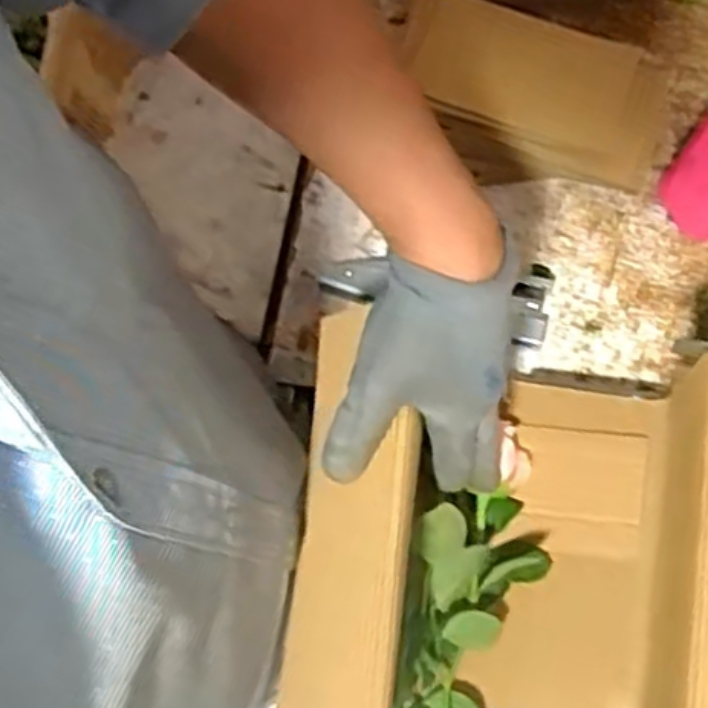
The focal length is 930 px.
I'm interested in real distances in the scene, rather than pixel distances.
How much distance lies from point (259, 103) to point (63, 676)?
250 millimetres

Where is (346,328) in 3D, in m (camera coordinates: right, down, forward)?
(-0.003, -0.014, 0.520)

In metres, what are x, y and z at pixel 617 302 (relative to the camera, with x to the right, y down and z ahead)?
(0.185, -0.037, 0.633)

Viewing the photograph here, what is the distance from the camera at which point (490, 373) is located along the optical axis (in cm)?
45.2

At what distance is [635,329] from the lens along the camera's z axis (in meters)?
0.627

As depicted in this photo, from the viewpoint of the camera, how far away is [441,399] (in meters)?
0.449

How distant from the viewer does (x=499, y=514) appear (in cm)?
58.3

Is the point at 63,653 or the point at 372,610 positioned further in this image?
the point at 372,610

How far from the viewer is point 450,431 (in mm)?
468

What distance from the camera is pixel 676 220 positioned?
2.002 ft

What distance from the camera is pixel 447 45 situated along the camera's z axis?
603 millimetres

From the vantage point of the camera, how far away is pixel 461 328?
426mm

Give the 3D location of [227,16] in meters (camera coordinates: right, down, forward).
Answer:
(-0.052, -0.143, 0.409)

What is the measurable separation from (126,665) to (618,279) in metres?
0.438

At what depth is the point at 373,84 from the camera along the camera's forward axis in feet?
1.324

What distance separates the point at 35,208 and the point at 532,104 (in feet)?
1.253

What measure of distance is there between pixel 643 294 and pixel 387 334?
0.279 metres

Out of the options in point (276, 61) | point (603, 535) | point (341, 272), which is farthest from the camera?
point (341, 272)

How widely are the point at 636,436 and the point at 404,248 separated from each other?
0.837ft

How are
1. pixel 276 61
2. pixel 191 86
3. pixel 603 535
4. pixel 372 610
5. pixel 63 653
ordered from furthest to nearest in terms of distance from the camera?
1. pixel 191 86
2. pixel 603 535
3. pixel 372 610
4. pixel 276 61
5. pixel 63 653

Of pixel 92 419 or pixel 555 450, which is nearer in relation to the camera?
pixel 92 419

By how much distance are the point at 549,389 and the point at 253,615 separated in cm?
27.2

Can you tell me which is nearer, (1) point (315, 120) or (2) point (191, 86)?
(1) point (315, 120)
